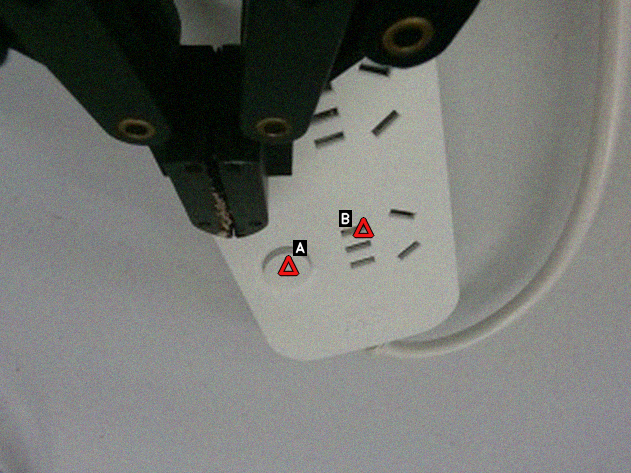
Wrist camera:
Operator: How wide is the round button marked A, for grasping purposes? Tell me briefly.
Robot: It's about 0.014 meters across.
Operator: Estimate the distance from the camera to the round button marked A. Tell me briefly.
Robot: I'd estimate 0.128 meters.
